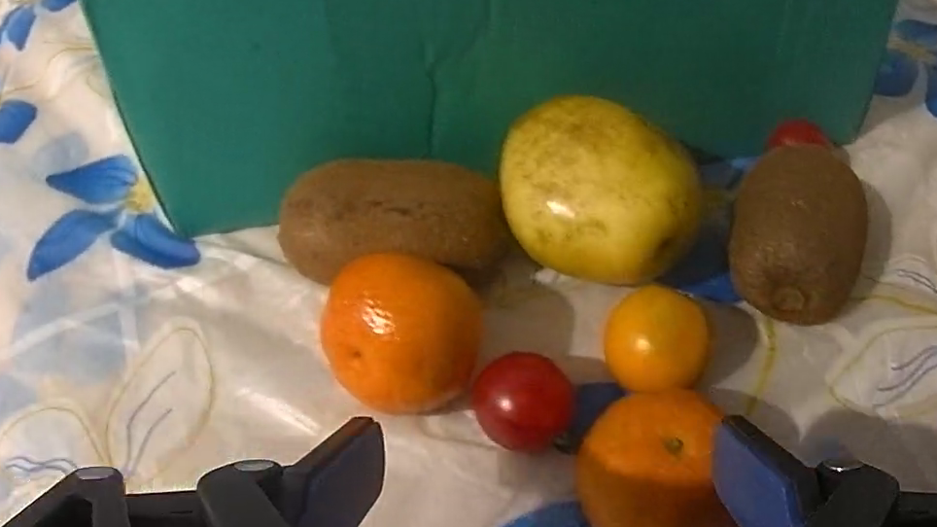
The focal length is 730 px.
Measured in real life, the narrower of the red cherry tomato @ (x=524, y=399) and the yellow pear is the red cherry tomato.
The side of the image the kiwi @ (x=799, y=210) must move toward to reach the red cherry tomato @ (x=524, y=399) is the left.
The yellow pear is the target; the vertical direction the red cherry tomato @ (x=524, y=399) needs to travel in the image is up.
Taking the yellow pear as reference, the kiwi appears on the right side in the photo.
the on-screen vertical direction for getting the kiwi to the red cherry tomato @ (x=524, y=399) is down
